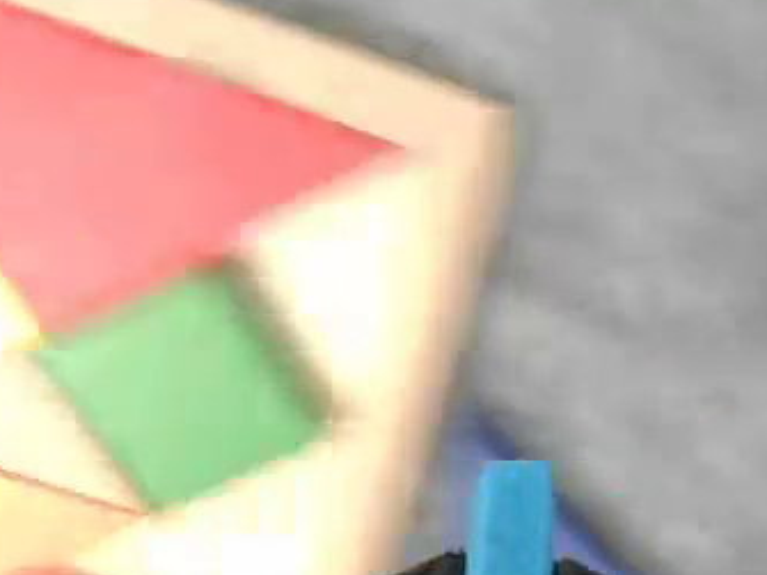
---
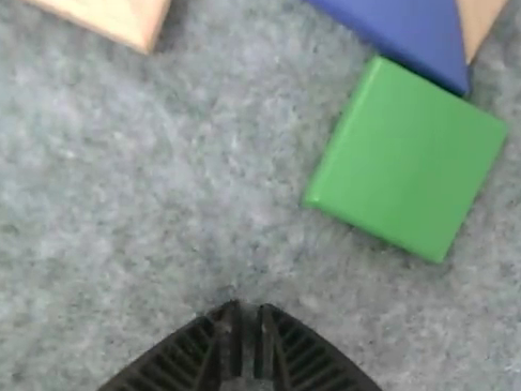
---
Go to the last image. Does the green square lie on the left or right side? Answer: right
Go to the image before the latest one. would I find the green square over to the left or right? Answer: left
